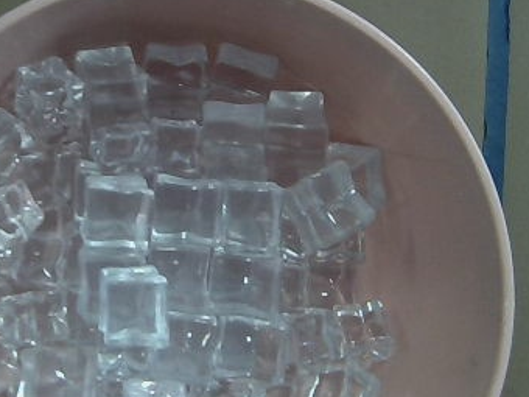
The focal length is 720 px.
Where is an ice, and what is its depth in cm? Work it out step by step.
Pixel: (133, 290)
Edges: (133, 267), (133, 346)
Apparent span = 346 - 267 = 79 px
Physical span ≈ 2.9 cm
Distance from the camera = focal length × physical span / apparent span = 720 × 2.9 / 79 = 26.4 cm
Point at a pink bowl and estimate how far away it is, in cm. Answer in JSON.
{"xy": [437, 243], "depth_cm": 25.0}
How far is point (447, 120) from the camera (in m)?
0.219
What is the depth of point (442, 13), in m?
0.316
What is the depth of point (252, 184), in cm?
25.8
